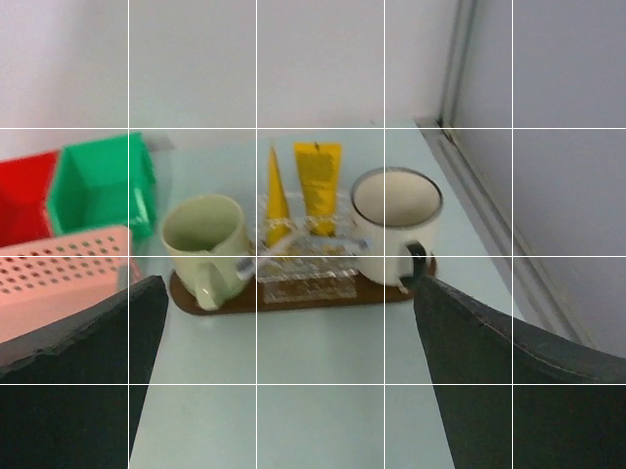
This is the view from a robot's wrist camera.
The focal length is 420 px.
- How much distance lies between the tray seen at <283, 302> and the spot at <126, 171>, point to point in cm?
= 37.5
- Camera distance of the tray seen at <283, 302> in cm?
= 45.6
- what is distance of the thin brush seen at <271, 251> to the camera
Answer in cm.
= 38.9
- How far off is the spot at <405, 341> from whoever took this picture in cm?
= 44.1
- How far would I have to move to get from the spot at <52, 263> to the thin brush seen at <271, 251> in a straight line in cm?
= 28.9
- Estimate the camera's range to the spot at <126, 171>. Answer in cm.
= 65.5
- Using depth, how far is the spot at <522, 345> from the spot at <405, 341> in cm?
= 36.8
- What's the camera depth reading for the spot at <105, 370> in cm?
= 9.9
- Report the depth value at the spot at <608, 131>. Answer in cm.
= 41.8
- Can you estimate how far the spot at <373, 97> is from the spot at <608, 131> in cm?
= 39.0
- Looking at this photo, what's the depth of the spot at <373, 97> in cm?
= 73.6
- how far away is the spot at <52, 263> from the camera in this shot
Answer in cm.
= 48.3
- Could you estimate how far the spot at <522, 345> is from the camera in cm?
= 8.7
